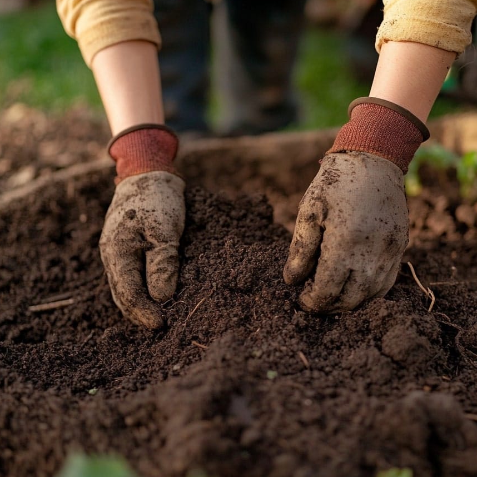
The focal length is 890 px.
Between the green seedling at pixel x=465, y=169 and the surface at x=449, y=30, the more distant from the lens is the green seedling at pixel x=465, y=169.
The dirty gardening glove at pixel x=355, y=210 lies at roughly 76cm from the camera.
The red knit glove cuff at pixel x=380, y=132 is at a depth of 79cm.
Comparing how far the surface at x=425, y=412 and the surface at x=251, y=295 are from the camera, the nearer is the surface at x=425, y=412.
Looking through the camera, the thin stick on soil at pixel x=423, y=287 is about 82cm away.
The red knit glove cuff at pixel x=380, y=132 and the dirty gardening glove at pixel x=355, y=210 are 8cm apart.
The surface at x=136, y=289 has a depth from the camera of 81cm.
